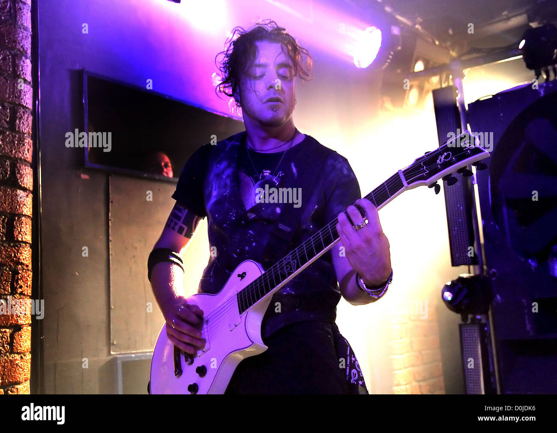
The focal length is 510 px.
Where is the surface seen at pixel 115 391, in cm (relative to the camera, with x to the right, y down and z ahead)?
(-58, 62, 183)

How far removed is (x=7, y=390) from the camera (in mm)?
1529

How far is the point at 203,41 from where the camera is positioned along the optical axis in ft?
7.64

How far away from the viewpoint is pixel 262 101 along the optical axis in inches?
60.1

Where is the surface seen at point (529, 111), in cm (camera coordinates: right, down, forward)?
(105, -44, 215)

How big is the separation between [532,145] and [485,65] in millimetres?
1319

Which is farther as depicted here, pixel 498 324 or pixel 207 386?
pixel 498 324

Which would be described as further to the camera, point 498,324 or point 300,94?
point 300,94

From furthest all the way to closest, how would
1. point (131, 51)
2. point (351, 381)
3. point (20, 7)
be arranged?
point (131, 51)
point (20, 7)
point (351, 381)

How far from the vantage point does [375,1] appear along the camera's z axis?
102 inches

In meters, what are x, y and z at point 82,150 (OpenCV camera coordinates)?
(-0.71, -0.24, 1.87)

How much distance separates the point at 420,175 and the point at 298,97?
1522 mm

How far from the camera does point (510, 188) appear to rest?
2176 mm

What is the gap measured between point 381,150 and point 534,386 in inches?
61.2

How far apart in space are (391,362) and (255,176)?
1962 mm

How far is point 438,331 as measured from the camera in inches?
133

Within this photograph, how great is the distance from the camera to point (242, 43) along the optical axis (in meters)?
1.72

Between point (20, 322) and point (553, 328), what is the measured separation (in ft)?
6.40

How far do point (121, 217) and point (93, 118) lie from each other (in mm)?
381

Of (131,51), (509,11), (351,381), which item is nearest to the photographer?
(351,381)

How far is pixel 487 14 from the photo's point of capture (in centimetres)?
257

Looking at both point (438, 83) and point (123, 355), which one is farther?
point (438, 83)

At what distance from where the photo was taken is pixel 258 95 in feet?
5.07
